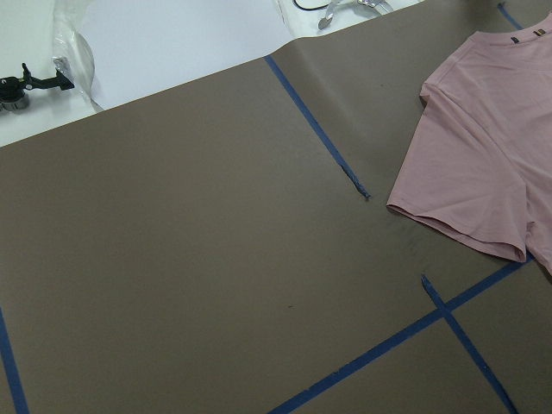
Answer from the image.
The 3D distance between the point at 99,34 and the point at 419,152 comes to 0.562 metres.
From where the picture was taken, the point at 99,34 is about 0.684 metres away.
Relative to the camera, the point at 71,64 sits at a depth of 0.643 metres.
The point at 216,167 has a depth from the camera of 0.482 metres.
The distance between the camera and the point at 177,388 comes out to 0.376 metres.
